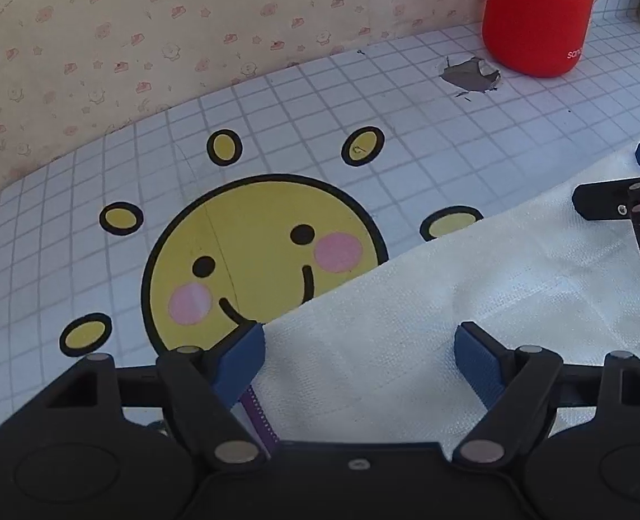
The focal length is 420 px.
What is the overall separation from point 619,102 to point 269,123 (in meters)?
0.251

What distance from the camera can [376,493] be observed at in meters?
0.053

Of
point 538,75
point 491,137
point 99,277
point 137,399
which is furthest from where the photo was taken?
point 538,75

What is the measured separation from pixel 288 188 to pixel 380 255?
63 millimetres

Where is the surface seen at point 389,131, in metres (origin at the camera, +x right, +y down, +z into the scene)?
(0.039, -0.074, 0.230)

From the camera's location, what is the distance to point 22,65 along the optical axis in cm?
18.9

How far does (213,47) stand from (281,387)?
0.716ft

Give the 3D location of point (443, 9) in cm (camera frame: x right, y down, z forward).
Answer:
(9.7, -20.1, 28.0)

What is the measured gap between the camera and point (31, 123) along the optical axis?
22.4 cm

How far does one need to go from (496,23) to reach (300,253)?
8.21 inches

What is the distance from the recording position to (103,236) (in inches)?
8.28

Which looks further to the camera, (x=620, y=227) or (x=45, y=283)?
(x=45, y=283)

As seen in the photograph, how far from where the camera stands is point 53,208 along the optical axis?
0.746 feet

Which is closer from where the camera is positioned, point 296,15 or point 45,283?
point 45,283

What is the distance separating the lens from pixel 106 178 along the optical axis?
235 mm

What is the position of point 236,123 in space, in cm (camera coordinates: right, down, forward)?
(-5.4, -8.5, 24.8)

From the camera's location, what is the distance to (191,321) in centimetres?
17.8

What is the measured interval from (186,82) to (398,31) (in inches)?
6.50

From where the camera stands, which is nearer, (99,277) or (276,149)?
(99,277)

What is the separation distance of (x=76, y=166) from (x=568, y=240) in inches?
11.74

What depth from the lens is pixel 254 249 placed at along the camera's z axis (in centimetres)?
19.6

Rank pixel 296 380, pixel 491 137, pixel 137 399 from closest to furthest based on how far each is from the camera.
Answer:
pixel 137 399
pixel 296 380
pixel 491 137

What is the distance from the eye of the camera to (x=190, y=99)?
0.270 m
